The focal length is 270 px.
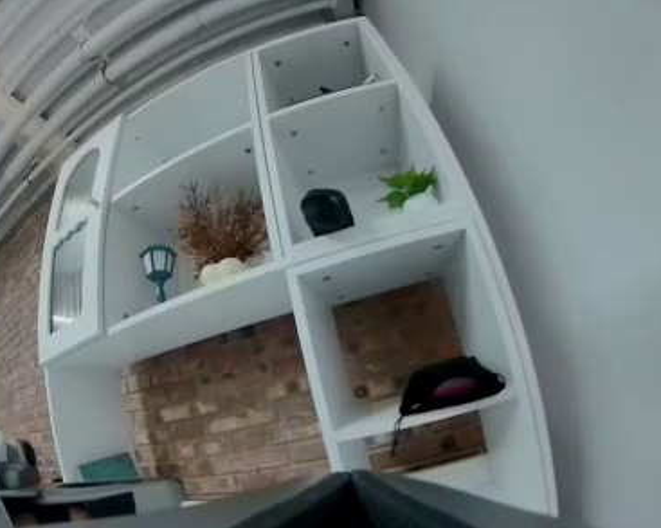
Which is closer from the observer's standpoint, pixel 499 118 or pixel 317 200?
pixel 317 200

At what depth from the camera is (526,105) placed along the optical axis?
1.321ft

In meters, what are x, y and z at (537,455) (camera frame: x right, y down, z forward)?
(0.264, 0.228, 0.229)

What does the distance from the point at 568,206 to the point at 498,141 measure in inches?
9.33

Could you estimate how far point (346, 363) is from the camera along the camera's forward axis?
627 millimetres

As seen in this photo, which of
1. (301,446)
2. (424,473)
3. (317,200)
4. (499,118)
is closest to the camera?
(317,200)

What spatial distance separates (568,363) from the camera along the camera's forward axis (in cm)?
37.5

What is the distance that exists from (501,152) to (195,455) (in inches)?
43.05

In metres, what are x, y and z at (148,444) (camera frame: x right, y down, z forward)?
(-0.600, 0.533, 0.656)

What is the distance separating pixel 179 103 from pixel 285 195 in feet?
1.778

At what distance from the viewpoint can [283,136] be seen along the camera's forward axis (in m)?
0.569

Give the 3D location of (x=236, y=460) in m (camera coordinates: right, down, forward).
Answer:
(-0.266, 0.511, 0.589)

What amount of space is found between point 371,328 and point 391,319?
0.054m

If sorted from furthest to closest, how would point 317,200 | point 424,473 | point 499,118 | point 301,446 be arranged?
point 301,446, point 499,118, point 424,473, point 317,200

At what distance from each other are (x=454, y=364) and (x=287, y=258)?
297 millimetres

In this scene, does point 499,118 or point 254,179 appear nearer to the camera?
point 499,118

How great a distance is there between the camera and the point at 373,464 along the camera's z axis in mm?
521

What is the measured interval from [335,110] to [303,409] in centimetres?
67.6

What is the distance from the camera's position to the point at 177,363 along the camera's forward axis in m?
0.722

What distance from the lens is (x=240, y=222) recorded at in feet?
1.847

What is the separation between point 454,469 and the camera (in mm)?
424

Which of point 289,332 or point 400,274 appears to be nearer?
point 400,274

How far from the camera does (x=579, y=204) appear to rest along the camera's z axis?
33.4cm
